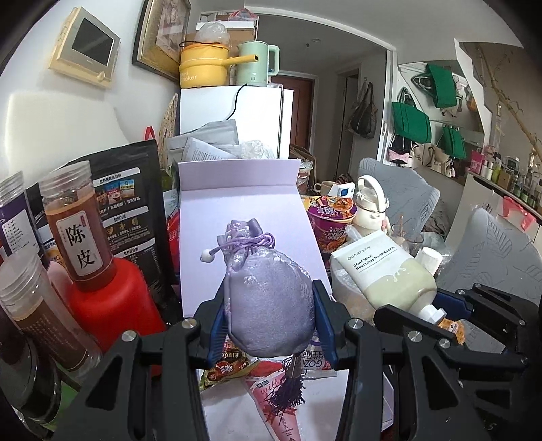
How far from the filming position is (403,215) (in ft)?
1.961

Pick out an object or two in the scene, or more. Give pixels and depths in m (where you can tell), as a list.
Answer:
- lilac satin drawstring pouch (268, 299): 0.086 m
- red bottle (112, 305): 0.146 m
- open lavender cardboard box (244, 217)

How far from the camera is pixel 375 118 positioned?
5.479ft

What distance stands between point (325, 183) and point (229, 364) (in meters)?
0.718

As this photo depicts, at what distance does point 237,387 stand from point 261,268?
22.8 centimetres

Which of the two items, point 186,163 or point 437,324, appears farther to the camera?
point 186,163

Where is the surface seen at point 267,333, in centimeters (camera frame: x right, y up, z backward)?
(-0.1, -4.3, -7.9)

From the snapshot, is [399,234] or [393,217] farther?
[393,217]

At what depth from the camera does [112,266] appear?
0.168 m

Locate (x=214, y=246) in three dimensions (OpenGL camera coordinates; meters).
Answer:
(-0.085, -0.026, -0.308)

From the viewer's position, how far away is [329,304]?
0.297 ft

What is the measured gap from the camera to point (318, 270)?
1.049 feet

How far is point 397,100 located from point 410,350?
2138mm

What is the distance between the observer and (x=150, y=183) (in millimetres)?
246

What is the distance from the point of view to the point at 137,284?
18.0 centimetres

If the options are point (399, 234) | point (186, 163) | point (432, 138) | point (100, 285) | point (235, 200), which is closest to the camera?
point (100, 285)

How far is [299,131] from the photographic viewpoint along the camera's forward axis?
3569mm

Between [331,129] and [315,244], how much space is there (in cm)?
319.5
